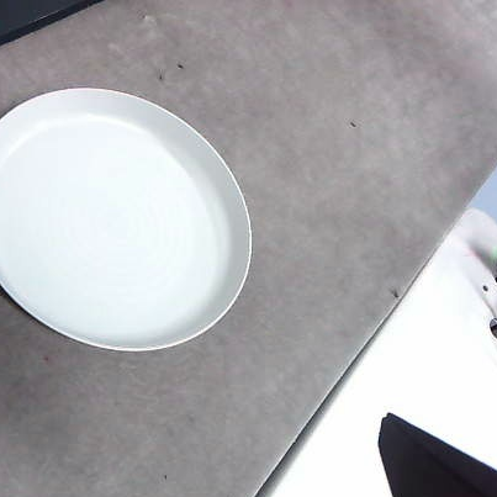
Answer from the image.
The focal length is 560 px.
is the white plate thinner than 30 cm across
Yes
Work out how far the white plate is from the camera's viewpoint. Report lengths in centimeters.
37.2 cm
